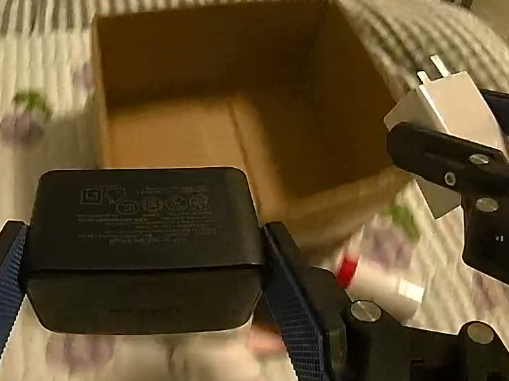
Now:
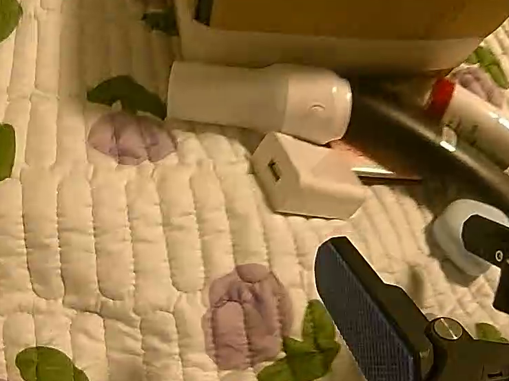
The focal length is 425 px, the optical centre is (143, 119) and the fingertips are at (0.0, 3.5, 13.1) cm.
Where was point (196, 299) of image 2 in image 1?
out of view
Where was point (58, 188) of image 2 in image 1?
out of view
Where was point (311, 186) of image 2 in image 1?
[215, 379]
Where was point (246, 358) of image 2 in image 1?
out of view
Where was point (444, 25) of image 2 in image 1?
[345, 210]
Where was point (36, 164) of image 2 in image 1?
[11, 376]
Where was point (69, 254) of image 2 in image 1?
out of view
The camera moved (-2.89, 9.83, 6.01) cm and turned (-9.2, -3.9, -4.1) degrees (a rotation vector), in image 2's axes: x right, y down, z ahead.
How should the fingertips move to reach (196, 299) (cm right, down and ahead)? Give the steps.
Same point in image 1: out of view, so can't triangulate
Depth ≈ 16.6 cm
Right of the camera ≈ 2.2 cm
Down from the camera ≈ 7.6 cm
From the fingertips = (right, down, depth) − fingertips = (2.2, 7.6, 16.6) − (0.0, 3.5, 13.1) = (2.2, 4.1, 3.5) cm
Would the fingertips close on that exact spot? no
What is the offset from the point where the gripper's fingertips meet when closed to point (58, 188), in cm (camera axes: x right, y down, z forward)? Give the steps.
Same point in image 1: out of view, so can't triangulate
Depth ≈ 18.6 cm
Right of the camera = (x − centre x) × depth ÷ focal length = (58 − 143) × 18.6 ÷ 425 = -3.7 cm
Down from the camera = (y − centre y) × depth ÷ focal length = (188 − 119) × 18.6 ÷ 425 = 3.0 cm
From the fingertips = (right, down, depth) − fingertips = (-3.7, 3.0, 18.6) − (0.0, 3.5, 13.1) = (-3.7, -0.5, 5.5) cm
Would the fingertips close on that exact spot? no
